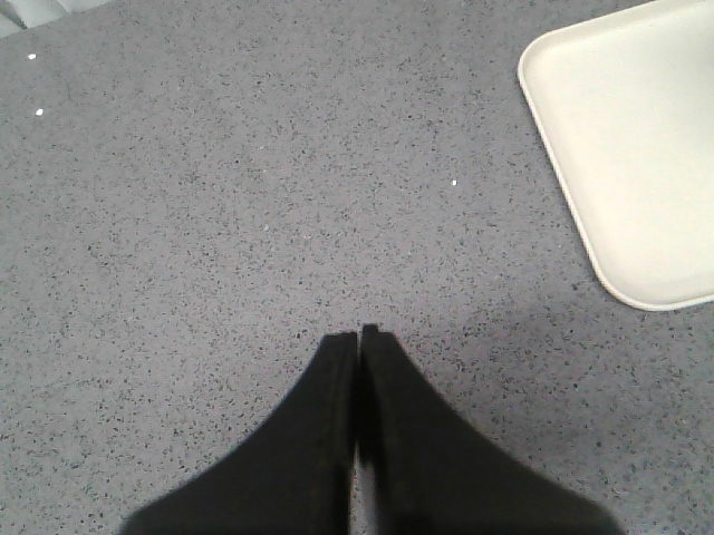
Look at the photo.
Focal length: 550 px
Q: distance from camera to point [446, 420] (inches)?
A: Approx. 3.2 in.
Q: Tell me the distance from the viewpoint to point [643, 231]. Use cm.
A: Approx. 35.1 cm.
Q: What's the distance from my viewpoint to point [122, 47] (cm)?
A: Approx. 53.3 cm.
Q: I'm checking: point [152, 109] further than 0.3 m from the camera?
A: Yes.
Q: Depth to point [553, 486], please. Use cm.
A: Approx. 6.5 cm.
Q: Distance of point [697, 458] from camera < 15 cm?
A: No.
